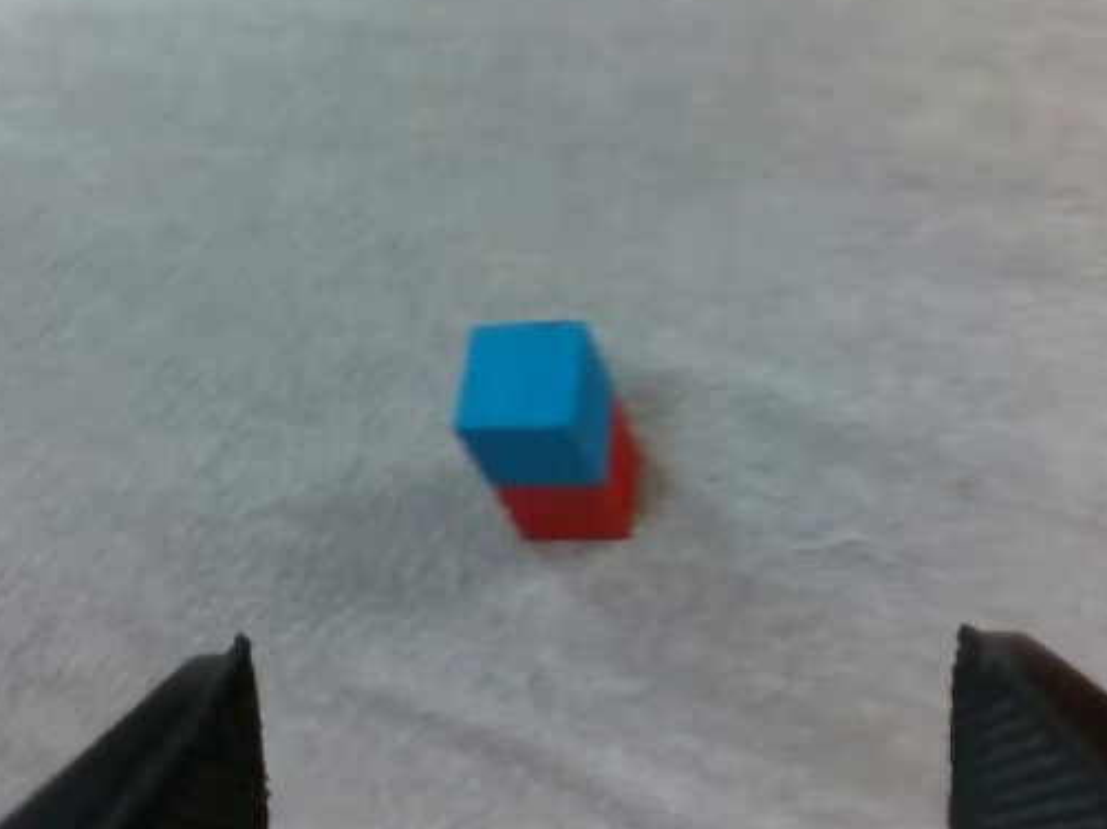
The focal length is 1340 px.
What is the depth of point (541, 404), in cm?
41.6
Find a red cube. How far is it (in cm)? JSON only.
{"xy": [583, 499], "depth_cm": 44.9}
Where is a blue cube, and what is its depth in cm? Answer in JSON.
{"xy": [532, 400], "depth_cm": 41.8}
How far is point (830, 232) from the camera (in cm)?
52.2
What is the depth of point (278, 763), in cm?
45.9
